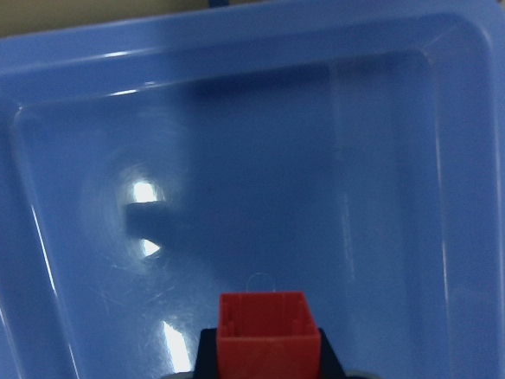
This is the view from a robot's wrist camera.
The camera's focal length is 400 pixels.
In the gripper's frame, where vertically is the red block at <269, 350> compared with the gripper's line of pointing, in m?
up by 0.017 m
